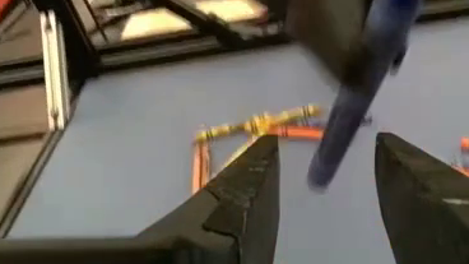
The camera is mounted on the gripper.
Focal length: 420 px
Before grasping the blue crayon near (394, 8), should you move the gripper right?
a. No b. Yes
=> b
